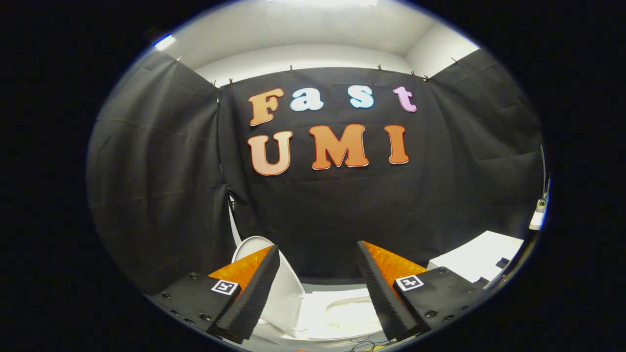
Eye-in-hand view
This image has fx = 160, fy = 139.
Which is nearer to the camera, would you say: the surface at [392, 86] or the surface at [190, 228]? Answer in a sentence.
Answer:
Measured from the camera, the closer of the surface at [392, 86] and the surface at [190, 228] is the surface at [190, 228].
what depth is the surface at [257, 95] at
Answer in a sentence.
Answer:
The distance from the camera to the surface at [257, 95] is 1.027 metres.
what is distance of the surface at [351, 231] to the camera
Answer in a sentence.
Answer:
From where the picture was taken, the surface at [351, 231] is about 1.065 metres away.
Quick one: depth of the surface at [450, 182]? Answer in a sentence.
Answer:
Seen from the camera, the surface at [450, 182] lies at a depth of 0.977 metres.
